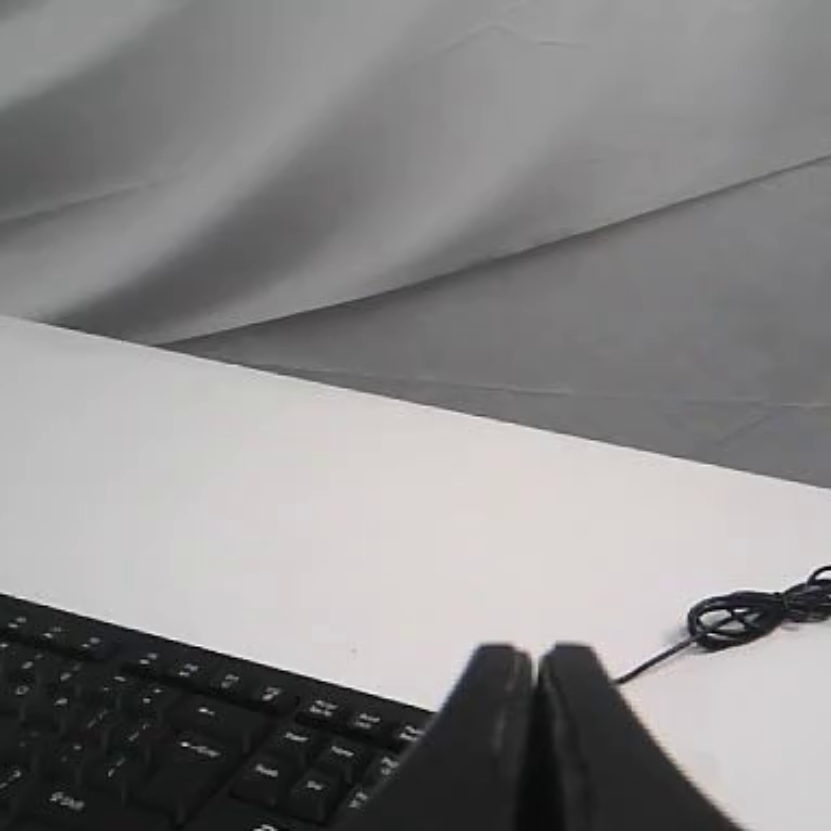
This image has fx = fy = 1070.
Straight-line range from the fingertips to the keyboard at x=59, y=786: 0.312 m.
